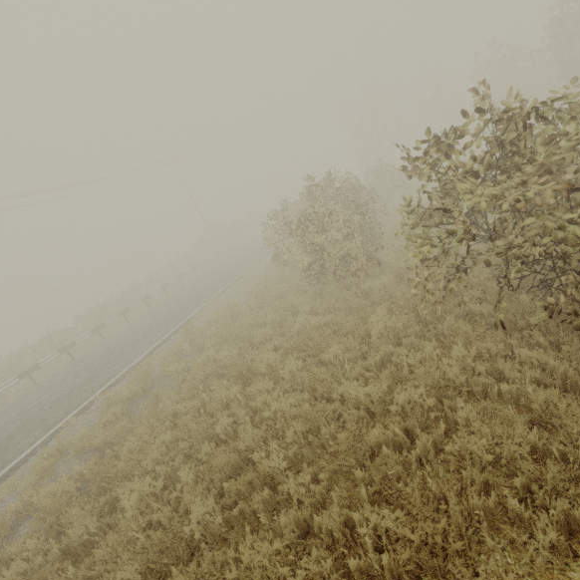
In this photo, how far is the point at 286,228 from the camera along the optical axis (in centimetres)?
1451

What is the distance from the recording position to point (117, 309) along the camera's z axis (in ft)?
82.6

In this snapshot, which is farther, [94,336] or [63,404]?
[94,336]

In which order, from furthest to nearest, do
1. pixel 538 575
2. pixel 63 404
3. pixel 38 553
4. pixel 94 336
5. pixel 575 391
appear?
pixel 94 336
pixel 63 404
pixel 38 553
pixel 575 391
pixel 538 575

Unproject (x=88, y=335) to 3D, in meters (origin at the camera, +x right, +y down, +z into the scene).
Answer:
(-11.44, 2.57, 18.46)

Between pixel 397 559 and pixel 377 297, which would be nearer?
pixel 397 559

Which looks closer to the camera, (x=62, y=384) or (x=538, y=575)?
(x=538, y=575)

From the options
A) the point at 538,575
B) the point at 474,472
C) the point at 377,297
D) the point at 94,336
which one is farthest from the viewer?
the point at 94,336

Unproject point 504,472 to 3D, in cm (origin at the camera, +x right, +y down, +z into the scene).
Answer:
(233, 198, 338)

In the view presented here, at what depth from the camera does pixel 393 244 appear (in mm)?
11732

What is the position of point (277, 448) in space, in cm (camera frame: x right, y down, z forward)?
(-18, 239, 480)

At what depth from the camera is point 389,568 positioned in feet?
9.83

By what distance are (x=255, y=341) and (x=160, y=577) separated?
5249mm

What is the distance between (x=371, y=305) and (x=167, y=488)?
243 inches

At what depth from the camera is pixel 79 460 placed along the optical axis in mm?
7507

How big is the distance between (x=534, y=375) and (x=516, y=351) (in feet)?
1.42

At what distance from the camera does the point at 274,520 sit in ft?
13.8

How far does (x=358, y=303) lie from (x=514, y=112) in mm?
4909

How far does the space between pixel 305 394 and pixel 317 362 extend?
4.83 ft

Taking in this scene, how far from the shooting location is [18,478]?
314 inches

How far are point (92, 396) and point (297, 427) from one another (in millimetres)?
8834

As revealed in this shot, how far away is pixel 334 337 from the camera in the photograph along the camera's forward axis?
23.7 feet
